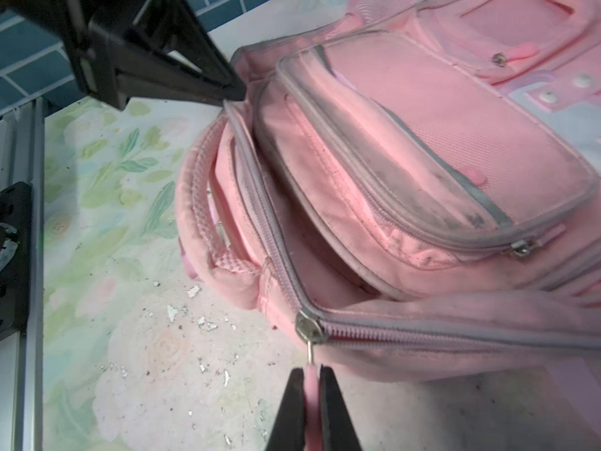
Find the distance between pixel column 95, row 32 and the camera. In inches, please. 5.7 inches
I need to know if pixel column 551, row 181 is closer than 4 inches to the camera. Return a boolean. False
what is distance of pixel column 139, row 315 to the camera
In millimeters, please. 234 millimeters
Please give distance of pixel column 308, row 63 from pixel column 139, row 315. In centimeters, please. 25.6 centimeters
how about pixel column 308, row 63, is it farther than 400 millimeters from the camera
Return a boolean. False
